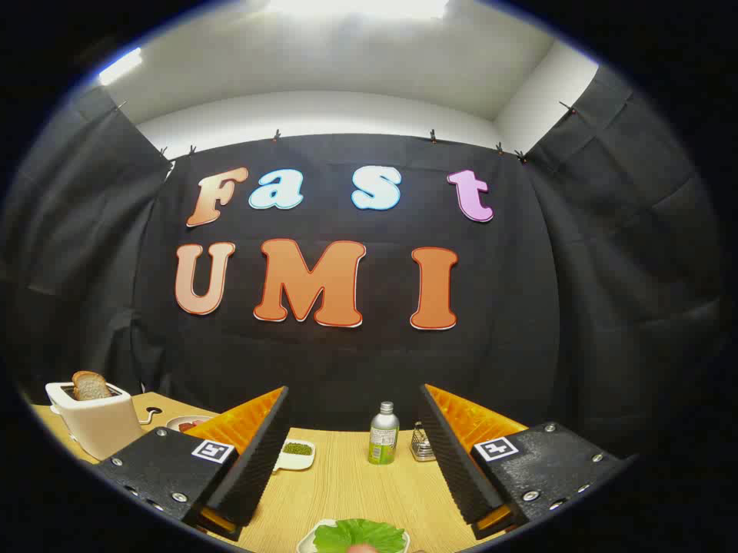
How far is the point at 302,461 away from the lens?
381mm

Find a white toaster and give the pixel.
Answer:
(97, 418)

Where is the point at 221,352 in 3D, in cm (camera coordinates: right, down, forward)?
(-52.9, 30.7, 75.5)

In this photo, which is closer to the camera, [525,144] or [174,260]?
[174,260]

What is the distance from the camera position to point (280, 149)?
1.045 meters

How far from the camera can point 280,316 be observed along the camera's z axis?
30.73 inches

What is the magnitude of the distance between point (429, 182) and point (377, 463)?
1064mm

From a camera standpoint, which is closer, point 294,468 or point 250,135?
point 294,468

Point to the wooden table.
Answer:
[340, 484]

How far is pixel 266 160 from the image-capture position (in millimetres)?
1024

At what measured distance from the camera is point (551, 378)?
0.684m

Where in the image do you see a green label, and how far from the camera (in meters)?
(383, 435), 0.403 meters

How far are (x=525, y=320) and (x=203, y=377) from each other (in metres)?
1.203

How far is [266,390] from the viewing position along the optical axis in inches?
28.07

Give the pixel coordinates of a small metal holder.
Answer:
[423, 444]

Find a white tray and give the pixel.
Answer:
[307,540]

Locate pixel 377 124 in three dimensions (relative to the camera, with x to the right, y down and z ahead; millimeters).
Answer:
(63, -1036, 1234)

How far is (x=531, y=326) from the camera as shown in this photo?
0.745 meters

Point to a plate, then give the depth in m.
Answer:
(187, 423), 0.415 m

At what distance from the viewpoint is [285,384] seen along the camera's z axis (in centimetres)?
71.9

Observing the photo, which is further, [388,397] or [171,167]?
[171,167]

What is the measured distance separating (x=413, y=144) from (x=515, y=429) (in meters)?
1.233

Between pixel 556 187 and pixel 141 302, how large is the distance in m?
1.957
